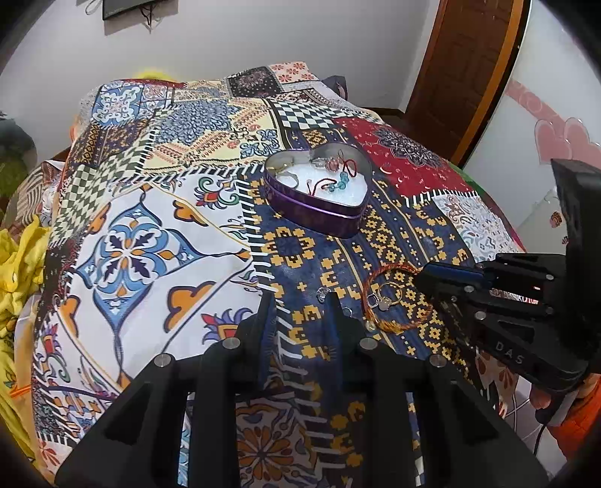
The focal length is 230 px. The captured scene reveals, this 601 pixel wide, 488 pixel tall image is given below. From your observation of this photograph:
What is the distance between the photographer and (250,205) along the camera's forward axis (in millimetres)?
207

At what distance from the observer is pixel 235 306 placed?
0.124 m

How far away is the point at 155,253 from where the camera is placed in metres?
0.137

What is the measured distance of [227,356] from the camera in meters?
0.073

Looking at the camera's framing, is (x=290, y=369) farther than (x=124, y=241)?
No

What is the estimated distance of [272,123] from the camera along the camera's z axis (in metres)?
0.277

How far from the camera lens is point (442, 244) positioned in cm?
18.3

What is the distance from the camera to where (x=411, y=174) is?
246 millimetres

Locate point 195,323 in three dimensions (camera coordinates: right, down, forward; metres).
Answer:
(-0.057, 0.044, 0.109)

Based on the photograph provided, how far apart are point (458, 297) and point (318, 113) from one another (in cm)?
33.2

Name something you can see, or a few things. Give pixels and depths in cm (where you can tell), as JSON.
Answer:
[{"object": "wooden door", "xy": [470, 75]}, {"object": "red-orange woven bracelet", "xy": [394, 329]}, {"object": "purple heart-shaped tin", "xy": [319, 210], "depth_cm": 17.4}, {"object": "bedspread", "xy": [150, 244], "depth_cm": 14.0}, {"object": "gold ring", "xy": [391, 293]}]

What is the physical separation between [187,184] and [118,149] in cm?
27.6

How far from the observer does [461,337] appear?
0.424 ft

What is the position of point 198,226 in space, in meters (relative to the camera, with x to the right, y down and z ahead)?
(-0.083, -0.012, 0.173)

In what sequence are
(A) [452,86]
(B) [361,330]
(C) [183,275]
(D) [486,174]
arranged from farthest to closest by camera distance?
(A) [452,86] → (D) [486,174] → (C) [183,275] → (B) [361,330]

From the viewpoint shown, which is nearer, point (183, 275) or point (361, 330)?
point (361, 330)

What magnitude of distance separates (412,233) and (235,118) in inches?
10.17

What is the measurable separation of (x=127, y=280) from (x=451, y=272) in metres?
0.217
